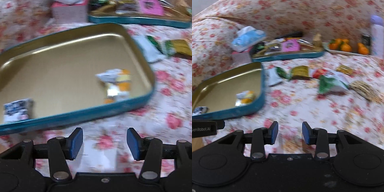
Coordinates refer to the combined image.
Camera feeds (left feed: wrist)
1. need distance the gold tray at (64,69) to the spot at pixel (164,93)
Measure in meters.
0.189 meters
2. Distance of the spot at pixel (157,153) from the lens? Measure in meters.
0.077 meters
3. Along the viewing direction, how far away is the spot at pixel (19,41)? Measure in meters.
0.335 meters
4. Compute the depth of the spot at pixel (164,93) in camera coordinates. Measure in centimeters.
22.9 centimeters
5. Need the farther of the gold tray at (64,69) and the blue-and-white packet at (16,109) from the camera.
The gold tray
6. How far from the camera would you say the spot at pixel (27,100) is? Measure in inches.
9.0 inches
